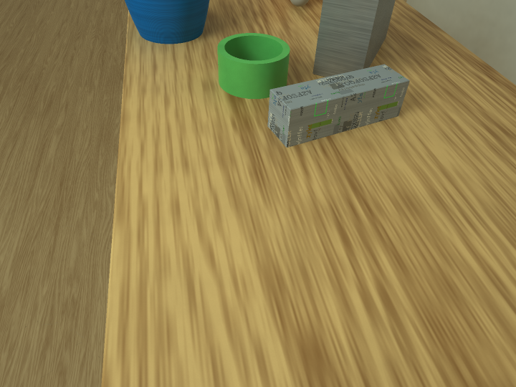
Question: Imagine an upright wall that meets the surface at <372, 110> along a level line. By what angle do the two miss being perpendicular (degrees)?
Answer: 90 deg

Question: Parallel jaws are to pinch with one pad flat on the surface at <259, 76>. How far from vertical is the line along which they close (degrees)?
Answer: 90 deg

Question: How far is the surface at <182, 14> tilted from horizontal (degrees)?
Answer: 78 deg

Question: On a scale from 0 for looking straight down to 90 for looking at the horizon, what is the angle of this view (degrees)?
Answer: 47 deg

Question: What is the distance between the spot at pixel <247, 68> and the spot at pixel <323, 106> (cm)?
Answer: 12 centimetres

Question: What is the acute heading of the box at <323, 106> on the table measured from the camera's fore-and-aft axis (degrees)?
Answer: 61 deg

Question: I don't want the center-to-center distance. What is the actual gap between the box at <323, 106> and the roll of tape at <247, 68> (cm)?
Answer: 6 centimetres

